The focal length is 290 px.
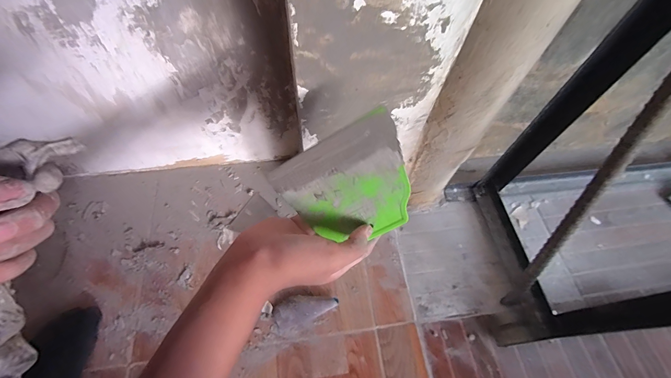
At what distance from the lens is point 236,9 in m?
0.360

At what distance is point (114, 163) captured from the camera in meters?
0.589

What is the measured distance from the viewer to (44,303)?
1.602 ft

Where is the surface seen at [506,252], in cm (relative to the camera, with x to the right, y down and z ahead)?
(33.2, 12.2, 57.1)

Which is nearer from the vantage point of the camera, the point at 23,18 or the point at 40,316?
the point at 23,18

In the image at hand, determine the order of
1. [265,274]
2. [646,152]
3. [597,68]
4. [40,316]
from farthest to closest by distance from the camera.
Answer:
[646,152], [40,316], [597,68], [265,274]

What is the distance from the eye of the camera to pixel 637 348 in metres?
0.504

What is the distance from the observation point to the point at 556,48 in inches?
17.56

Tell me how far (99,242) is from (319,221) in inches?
19.54

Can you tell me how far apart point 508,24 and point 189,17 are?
0.353 metres

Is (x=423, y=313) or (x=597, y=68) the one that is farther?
(x=423, y=313)

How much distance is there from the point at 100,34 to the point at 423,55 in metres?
0.386

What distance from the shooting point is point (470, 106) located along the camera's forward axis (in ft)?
1.195

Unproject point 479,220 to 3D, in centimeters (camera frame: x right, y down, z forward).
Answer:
(29.9, 6.4, 60.8)

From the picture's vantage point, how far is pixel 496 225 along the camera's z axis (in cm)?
59.9

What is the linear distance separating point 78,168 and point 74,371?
361 mm

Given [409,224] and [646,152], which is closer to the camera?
[409,224]

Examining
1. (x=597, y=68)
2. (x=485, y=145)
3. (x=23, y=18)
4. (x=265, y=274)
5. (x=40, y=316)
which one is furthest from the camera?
(x=485, y=145)

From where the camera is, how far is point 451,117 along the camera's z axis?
0.389 metres

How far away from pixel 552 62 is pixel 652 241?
1.479 feet

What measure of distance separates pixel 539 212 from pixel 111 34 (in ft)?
2.605

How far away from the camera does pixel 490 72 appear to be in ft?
1.054

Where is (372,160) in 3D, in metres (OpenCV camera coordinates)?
(0.034, -0.025, 0.267)
